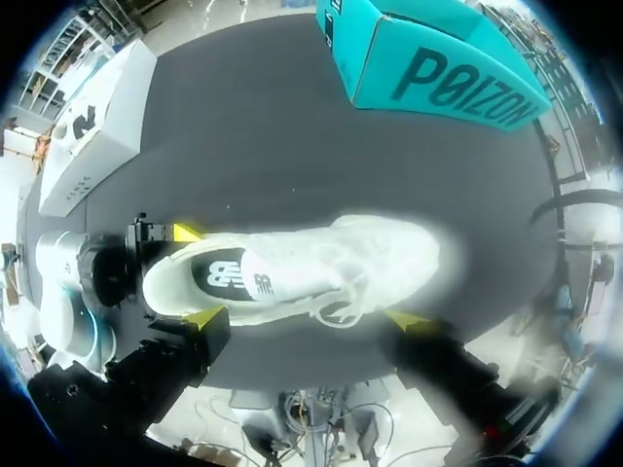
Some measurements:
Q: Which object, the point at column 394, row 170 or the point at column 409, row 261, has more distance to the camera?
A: the point at column 394, row 170
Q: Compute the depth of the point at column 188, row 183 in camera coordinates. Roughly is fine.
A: ~244mm
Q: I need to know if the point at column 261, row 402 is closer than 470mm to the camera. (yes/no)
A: no
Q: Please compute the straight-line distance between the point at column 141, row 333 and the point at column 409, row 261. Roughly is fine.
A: ~417mm
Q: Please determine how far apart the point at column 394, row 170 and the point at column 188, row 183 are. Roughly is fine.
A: ~277mm
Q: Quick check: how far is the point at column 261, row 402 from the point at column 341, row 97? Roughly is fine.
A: ~1131mm
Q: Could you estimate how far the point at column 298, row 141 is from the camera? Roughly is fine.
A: ~241mm
